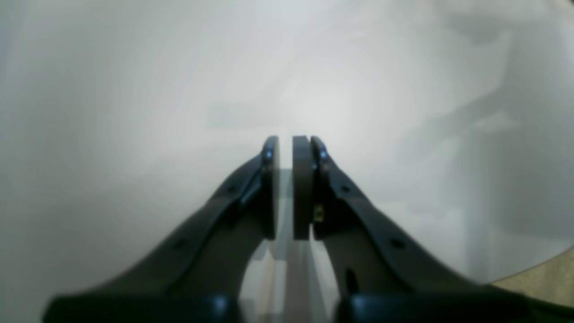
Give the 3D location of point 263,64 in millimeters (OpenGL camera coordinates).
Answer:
(-18, 61, -148)

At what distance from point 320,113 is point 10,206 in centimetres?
17.8

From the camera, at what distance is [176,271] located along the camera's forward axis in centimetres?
5.2

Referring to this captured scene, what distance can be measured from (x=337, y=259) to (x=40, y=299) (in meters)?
0.155

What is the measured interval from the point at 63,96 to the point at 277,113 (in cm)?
12.6

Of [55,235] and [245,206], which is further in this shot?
[55,235]

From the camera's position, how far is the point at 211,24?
0.151m

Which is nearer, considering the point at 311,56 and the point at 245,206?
the point at 245,206

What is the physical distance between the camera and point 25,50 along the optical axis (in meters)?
0.144

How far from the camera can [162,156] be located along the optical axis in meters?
0.137

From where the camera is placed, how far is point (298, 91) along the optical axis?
0.146 metres

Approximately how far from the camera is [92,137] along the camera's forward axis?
136 millimetres

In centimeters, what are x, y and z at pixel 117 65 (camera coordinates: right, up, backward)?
(-10.4, 5.9, -14.5)

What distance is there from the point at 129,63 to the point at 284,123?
100 millimetres

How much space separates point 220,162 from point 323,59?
3.46 inches

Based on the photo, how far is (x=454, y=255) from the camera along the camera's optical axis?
13.4 cm

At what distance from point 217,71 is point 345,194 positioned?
0.112 metres

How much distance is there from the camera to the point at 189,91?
14.3 centimetres

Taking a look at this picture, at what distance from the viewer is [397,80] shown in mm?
150

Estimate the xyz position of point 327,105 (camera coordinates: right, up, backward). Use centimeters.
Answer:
(2.1, 3.5, -14.6)
